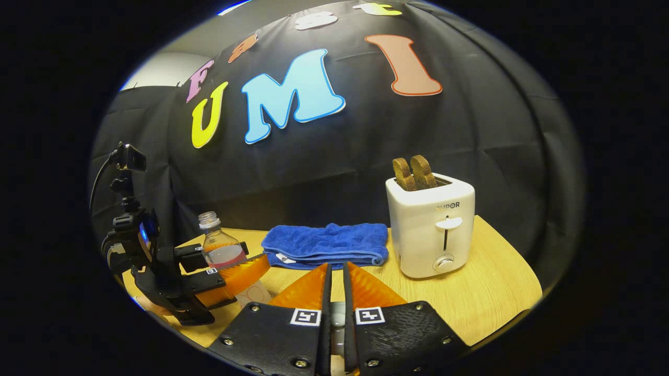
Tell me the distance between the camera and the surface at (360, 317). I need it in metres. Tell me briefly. Maybe 0.054 meters.
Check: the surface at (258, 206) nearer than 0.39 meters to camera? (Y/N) N
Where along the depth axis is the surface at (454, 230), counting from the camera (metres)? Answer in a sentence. I'd estimate 0.176 meters.
